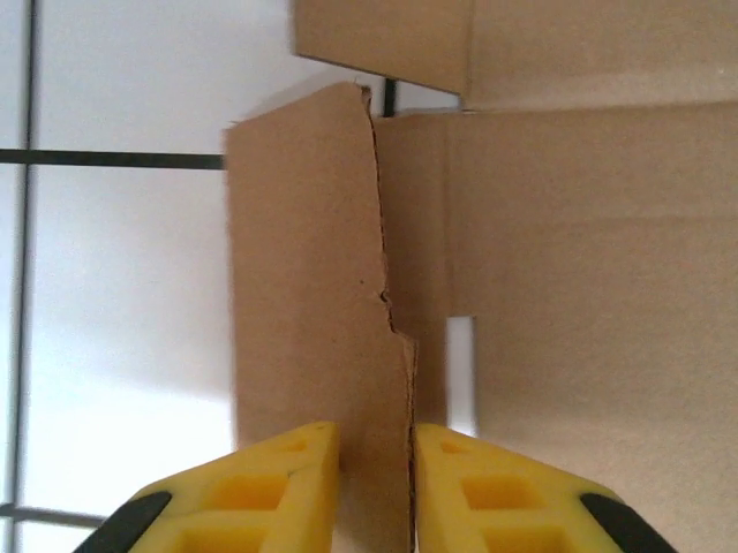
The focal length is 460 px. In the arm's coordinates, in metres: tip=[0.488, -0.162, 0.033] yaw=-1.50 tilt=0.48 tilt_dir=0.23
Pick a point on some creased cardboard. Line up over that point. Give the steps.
Creased cardboard: at (321, 354)
Going straight down, the gripper lands at: (373, 445)
Error right in the picture ≈ -0.012 m
Error up in the picture ≈ 0.018 m
Picture right, in the arm's axes = (cos(yaw), sin(yaw)) = (cos(-1.50), sin(-1.50)) = (0.071, -0.997)
Picture up, in the arm's axes = (-sin(yaw), cos(yaw)) = (0.997, 0.071)
Move = error right * picture right + error up * picture up = -0.012 * (0.071, -0.997) + 0.018 * (0.997, 0.071) = (0.017, 0.013) m
Goal = tip + move = (0.488, -0.162) + (0.017, 0.013) = (0.505, -0.149) m
Distance to move = sqrt(0.017^2 + 0.013^2) = 0.021 m
Already lined up (within 0.02 m)? 0.021 >= 0.02, so no
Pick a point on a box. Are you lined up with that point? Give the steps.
Box: at (562, 213)
Going straight down, the gripper lands at: (373, 445)
Error right in the picture ≈ 0.044 m
Error up in the picture ≈ 0.050 m
Picture right, in the arm's axes = (cos(yaw), sin(yaw)) = (cos(-1.50), sin(-1.50)) = (0.071, -0.997)
Picture up, in the arm's axes = (-sin(yaw), cos(yaw)) = (0.997, 0.071)
Move = error right * picture right + error up * picture up = 0.044 * (0.071, -0.997) + 0.050 * (0.997, 0.071) = (0.053, -0.040) m
Goal = tip + move = (0.488, -0.162) + (0.053, -0.040) = (0.541, -0.202) m
Distance to move = sqrt(0.053^2 + (-0.040)^2) = 0.066 m
Lined up (within 0.02 m)? 0.066 >= 0.02, so no
